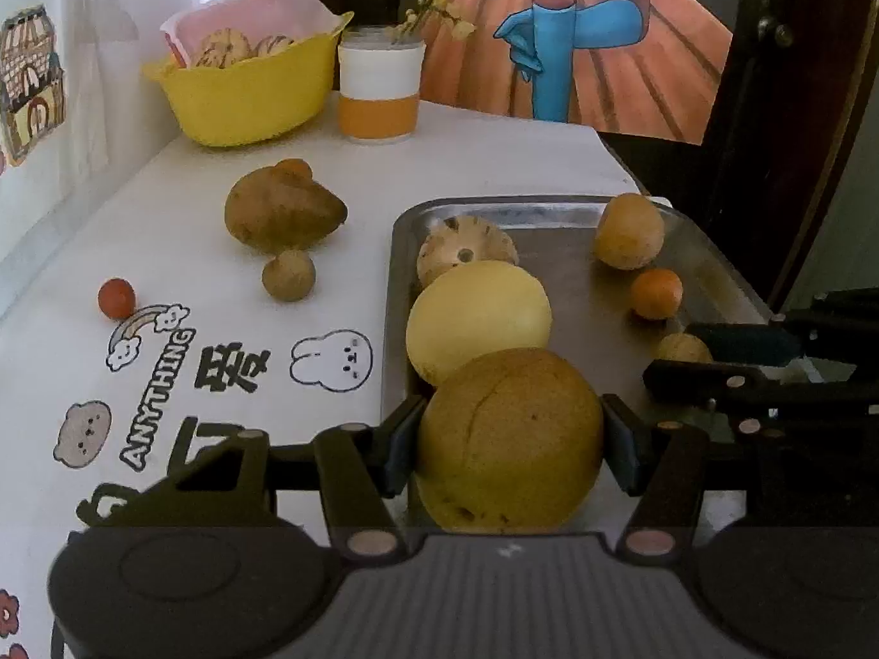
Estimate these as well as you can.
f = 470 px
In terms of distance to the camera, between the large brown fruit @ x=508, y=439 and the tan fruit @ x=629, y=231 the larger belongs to the tan fruit.
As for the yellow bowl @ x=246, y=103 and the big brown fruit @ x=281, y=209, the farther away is the yellow bowl.
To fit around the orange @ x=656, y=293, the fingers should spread 1.2 inches.
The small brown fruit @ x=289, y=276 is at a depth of 8.8 inches.
